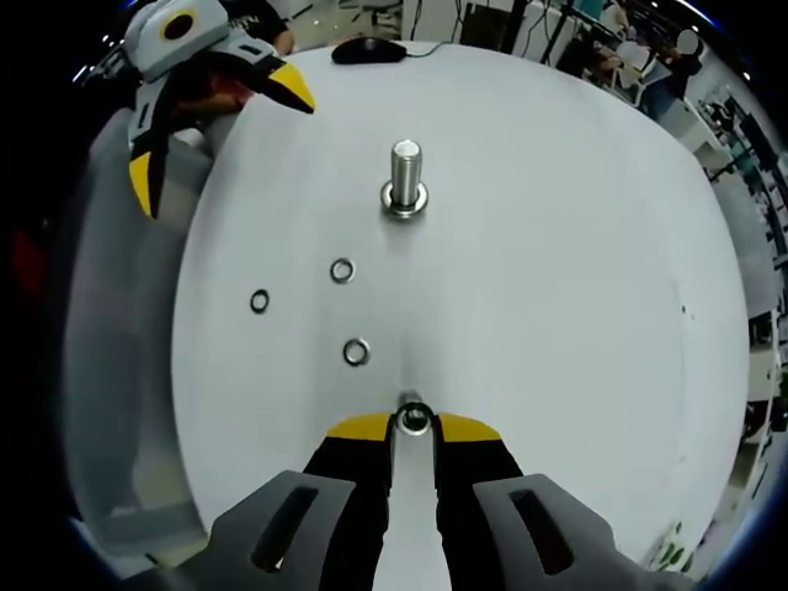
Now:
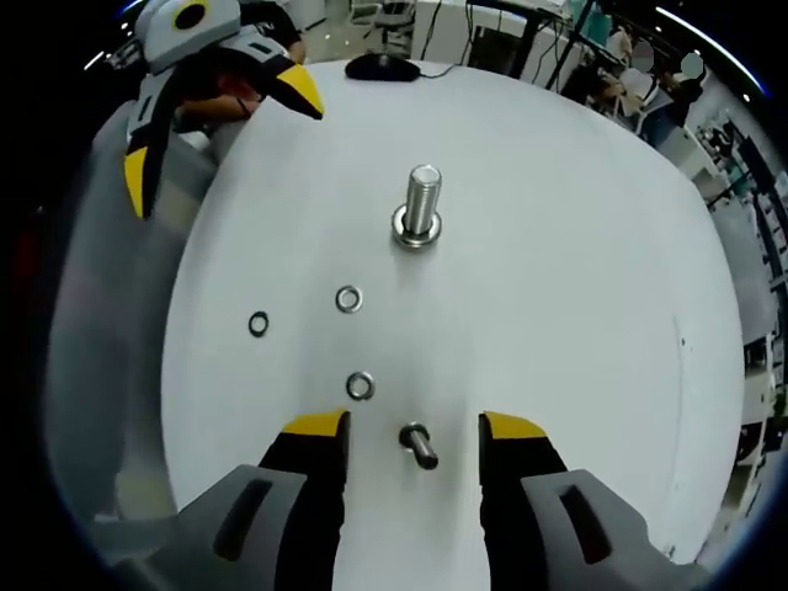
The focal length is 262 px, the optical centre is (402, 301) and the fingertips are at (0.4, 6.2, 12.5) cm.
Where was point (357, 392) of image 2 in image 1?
[353, 358]
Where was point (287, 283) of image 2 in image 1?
[285, 261]
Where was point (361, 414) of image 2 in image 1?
[358, 381]
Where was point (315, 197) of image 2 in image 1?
[309, 179]
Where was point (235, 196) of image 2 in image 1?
[234, 186]
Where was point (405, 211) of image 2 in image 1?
[392, 185]
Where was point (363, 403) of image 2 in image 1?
[360, 369]
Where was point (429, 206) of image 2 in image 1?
[413, 178]
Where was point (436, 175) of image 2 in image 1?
[416, 149]
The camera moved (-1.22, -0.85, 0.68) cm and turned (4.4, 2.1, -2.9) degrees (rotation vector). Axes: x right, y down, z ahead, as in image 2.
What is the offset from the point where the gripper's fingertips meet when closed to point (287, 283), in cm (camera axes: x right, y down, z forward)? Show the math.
Match in image 1: (285, 261)
Lens distortion: too large to triangulate
Depth ≈ 18.0 cm
Right of the camera ≈ -8.5 cm
Down from the camera ≈ -1.3 cm
Offset = (right, down, depth) − fingertips = (-8.5, -1.3, 18.0) − (0.4, 6.2, 12.5) = (-8.9, -7.5, 5.5) cm
Would the fingertips close on that exact spot? no
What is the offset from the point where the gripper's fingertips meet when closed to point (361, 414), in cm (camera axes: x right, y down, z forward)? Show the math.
Match in image 1: (358, 381)
Lens distortion: small
Without the rotation = (358, 381) rotated by (-4.4, -2.1, 2.9) degrees = (342, 402)
Parallax in x = 342 − 361 = -19 px
Pixels from centre = 342 − 402 = -60 px
Depth = (focal length × move right − pixels from centre × move ahead) / parallax = (262 × (-1.22) − (-60) × 0.68) / (-19) = (-319.64 − (-40.8)) / (-19) = -278.84 / (-19) = 14.7 cm
Right of the camera ≈ -2.5 cm
Down from the camera ≈ 6.8 cm
Offset = (right, down, depth) − fingertips = (-2.5, 6.8, 14.7) − (0.4, 6.2, 12.5) = (-2.9, 0.6, 2.2) cm
Would the fingertips close on that exact spot? no
